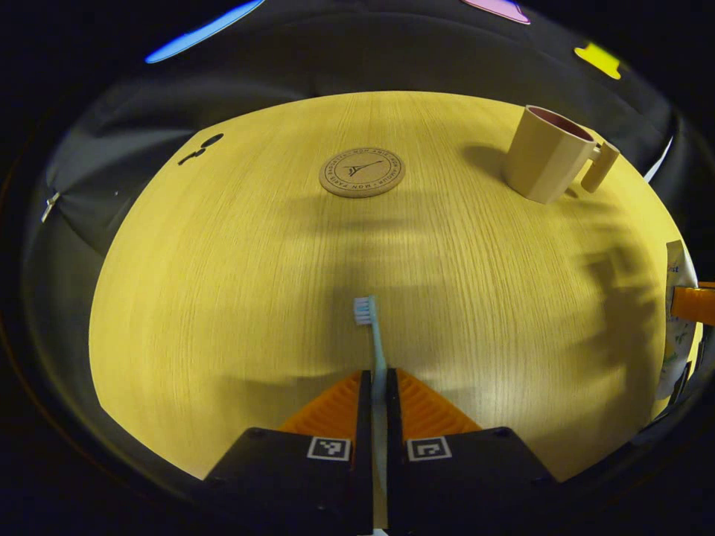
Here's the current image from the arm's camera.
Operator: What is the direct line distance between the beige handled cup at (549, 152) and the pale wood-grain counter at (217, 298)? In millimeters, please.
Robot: ~351 mm
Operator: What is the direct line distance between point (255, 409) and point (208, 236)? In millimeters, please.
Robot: ~210 mm
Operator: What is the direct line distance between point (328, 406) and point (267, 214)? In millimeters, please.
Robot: ~213 mm
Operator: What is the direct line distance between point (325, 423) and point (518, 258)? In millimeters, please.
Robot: ~201 mm
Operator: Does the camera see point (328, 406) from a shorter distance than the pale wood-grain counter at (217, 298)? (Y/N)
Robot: Y
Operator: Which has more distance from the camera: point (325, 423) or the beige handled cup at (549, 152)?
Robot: the beige handled cup at (549, 152)
